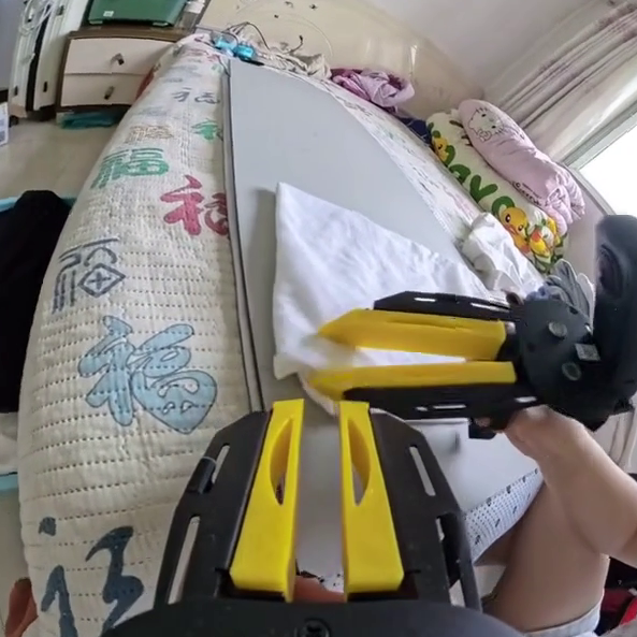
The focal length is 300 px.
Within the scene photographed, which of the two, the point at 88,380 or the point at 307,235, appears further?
the point at 307,235

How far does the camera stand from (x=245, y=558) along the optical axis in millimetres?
52

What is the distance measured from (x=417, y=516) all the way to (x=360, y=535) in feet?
0.054

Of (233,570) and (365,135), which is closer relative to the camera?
(233,570)

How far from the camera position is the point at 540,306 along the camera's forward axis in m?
0.170

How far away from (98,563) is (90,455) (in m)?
0.059

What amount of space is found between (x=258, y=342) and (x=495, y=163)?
1.647 m

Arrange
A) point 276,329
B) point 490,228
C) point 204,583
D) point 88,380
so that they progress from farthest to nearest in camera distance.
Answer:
1. point 490,228
2. point 276,329
3. point 88,380
4. point 204,583

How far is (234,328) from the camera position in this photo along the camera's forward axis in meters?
0.227

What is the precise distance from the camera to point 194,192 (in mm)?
318

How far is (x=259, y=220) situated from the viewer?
0.311 metres

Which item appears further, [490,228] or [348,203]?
[490,228]

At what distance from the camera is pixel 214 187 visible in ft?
1.119

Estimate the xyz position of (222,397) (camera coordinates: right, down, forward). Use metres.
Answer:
(-0.063, 0.050, 0.185)

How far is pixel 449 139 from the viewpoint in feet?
4.951

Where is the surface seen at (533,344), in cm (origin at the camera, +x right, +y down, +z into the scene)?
(12.6, 0.8, 15.2)

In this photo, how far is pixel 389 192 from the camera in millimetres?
583

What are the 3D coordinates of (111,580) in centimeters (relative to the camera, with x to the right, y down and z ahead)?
(-10.9, 12.3, 8.9)

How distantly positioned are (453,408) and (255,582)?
132mm

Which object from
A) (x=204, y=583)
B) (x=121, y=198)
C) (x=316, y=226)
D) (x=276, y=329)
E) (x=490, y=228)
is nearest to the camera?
(x=204, y=583)

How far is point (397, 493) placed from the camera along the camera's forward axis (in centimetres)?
7.0

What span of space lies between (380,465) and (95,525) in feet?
0.497

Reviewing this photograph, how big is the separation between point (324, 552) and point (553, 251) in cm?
191.7
